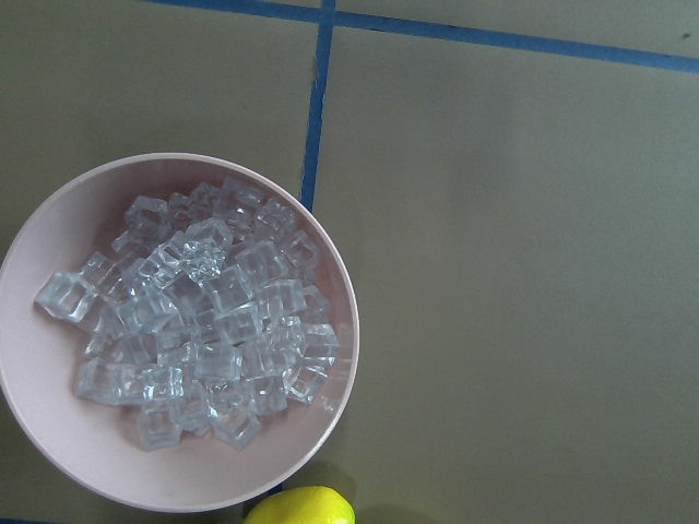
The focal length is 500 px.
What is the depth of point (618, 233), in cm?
37.6
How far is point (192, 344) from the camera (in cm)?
31.9
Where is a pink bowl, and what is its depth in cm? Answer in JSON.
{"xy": [85, 437], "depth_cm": 30.9}
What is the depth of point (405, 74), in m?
0.363
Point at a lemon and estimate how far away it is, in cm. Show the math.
Location: (311, 504)
Edges: (257, 504), (350, 504)
Span in pixels = 350 - 257 = 93 px
Physical span ≈ 6.7 cm
Distance = focal length × physical span / span in pixels = 500 × 6.7 / 93 = 36.0 cm
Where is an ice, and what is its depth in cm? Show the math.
Location: (158, 431)
Edges: (139, 428), (173, 422)
Span in pixels = √((173 - 139)² + (428 - 422)²) = 35 px
Physical span ≈ 2.4 cm
Distance = focal length × physical span / span in pixels = 500 × 2.4 / 35 = 34.3 cm
